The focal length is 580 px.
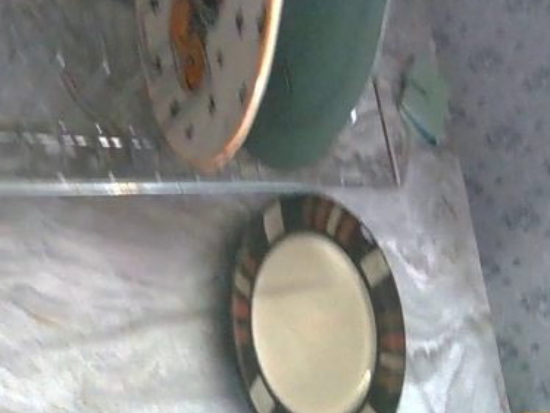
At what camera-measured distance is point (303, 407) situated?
1.497ft

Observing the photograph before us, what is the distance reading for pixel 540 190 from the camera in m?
0.812

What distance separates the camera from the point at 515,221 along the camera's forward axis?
831 mm

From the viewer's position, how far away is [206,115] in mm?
341

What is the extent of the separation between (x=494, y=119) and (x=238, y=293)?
58.2cm

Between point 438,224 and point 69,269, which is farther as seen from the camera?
point 438,224

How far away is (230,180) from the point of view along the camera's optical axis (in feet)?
1.543

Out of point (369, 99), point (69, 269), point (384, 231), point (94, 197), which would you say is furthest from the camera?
point (369, 99)

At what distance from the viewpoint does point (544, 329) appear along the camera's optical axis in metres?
0.798

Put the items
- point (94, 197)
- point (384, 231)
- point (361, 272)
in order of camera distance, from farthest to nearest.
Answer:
point (384, 231)
point (361, 272)
point (94, 197)

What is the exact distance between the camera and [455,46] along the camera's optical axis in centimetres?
90.2

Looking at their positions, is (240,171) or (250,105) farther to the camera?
(240,171)

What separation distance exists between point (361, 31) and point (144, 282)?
0.684 ft

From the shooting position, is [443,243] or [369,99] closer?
[369,99]

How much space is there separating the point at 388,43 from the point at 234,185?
35.5 cm

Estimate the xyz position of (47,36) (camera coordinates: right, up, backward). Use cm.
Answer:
(-15.2, 11.4, -37.4)

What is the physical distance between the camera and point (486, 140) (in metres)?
0.864

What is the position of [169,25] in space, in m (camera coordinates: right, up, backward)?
(-0.072, 0.123, -0.393)

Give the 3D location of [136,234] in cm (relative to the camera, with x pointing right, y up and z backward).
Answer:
(-9.6, -1.9, -38.9)

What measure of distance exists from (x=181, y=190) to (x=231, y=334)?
0.113m

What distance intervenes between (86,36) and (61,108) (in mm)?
62

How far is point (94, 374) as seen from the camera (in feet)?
1.123

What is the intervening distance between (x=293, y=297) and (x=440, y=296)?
10.37 inches
